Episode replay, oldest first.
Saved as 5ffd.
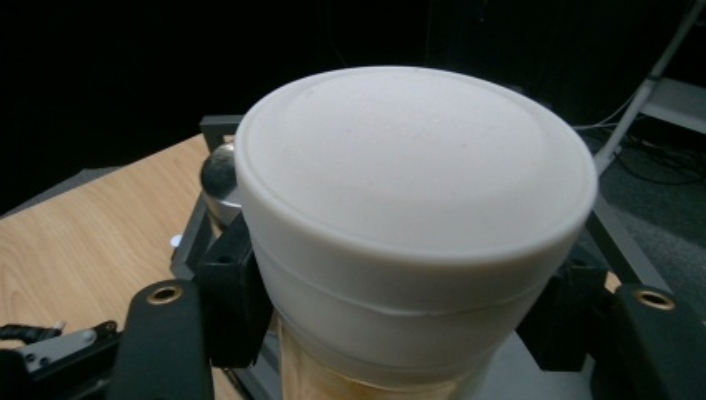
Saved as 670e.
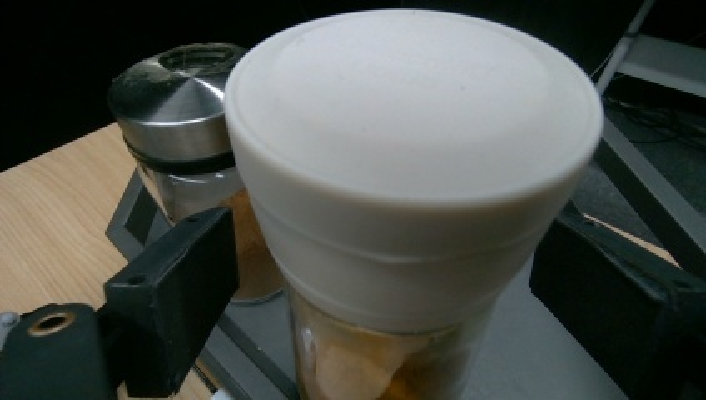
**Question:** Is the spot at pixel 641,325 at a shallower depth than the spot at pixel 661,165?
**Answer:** yes

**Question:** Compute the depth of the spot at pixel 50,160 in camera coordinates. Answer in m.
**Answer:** about 0.352 metres

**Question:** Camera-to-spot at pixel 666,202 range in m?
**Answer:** about 0.161 metres

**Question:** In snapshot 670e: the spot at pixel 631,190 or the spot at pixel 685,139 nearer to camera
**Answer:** the spot at pixel 631,190

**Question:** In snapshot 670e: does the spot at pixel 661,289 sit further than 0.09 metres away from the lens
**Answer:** no

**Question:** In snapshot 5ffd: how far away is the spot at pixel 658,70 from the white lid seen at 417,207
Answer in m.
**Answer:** about 1.779 metres

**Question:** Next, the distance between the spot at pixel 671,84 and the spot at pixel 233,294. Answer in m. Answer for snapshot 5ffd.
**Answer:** about 1.893 metres

